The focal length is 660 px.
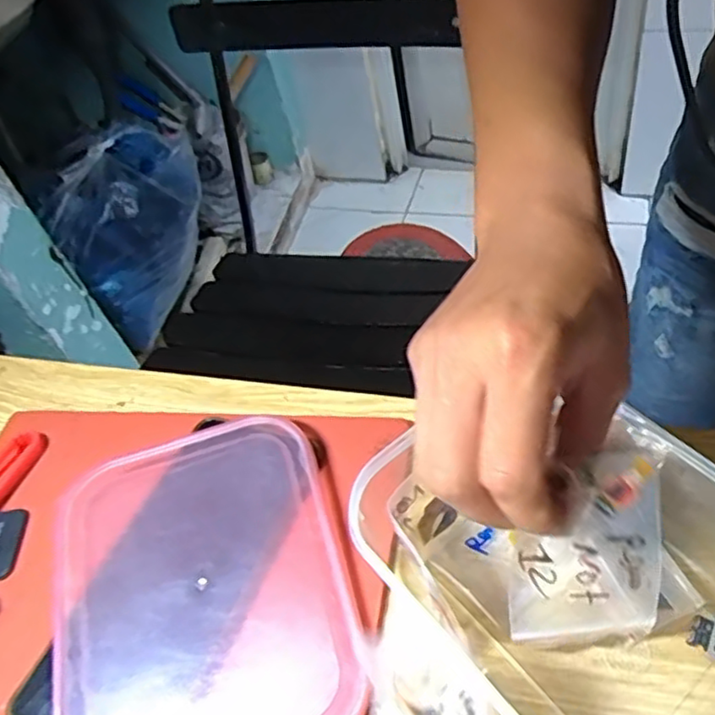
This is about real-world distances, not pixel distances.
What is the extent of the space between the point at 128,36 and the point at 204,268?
475 mm

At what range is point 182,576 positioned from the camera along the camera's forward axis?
324 mm

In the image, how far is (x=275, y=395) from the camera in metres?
0.418

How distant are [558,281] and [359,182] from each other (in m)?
1.579

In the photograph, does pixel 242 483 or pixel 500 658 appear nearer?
pixel 500 658

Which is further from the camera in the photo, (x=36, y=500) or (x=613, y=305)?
(x=36, y=500)

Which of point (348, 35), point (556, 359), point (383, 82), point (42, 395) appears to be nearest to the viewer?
point (556, 359)

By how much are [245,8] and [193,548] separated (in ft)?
2.237

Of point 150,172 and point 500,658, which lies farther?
point 150,172

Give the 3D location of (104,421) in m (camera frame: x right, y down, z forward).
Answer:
(-0.150, 0.039, 0.427)

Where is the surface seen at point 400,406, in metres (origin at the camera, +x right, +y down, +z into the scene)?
(0.028, 0.029, 0.392)

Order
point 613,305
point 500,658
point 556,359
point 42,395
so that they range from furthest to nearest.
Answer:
point 42,395, point 500,658, point 613,305, point 556,359

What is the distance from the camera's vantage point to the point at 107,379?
17.89 inches

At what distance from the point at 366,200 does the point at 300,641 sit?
4.931ft

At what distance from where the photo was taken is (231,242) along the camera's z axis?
1.487 meters

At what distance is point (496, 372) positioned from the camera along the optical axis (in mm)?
221

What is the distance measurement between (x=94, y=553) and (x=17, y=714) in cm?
7.0

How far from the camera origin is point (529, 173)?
0.909 feet

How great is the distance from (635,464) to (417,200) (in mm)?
1479

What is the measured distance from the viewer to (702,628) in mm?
276

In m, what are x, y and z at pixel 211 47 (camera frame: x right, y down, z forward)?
(-0.164, -0.365, 0.806)

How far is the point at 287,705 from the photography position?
0.286 m

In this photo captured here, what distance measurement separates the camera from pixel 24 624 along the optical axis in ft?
1.128
